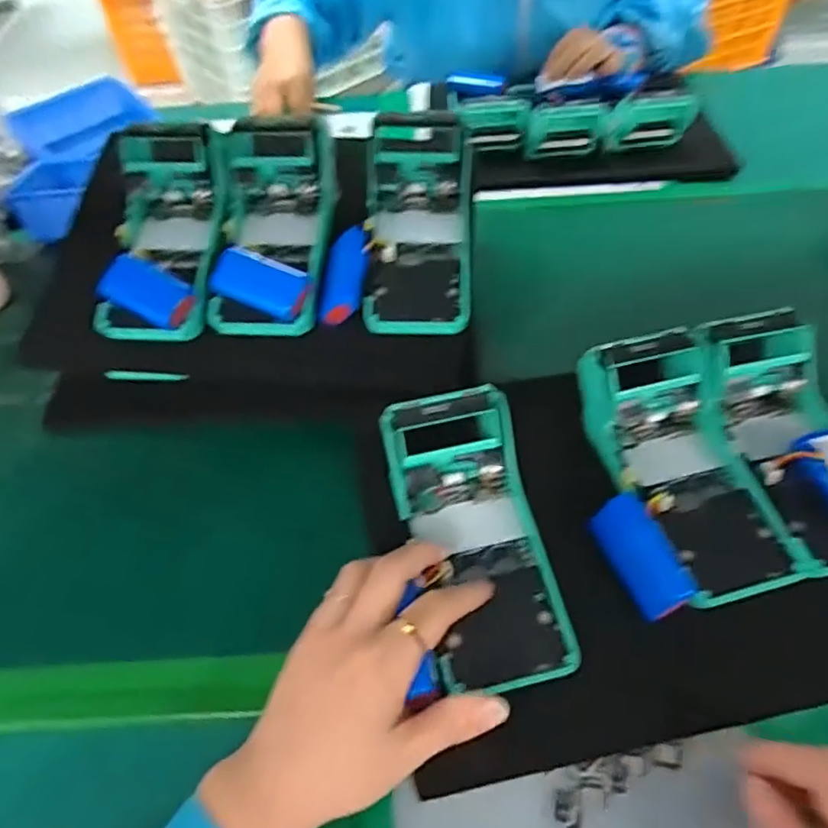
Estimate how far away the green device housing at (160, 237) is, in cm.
45.5
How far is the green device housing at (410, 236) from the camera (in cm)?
44.5
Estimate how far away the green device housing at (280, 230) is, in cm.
45.2
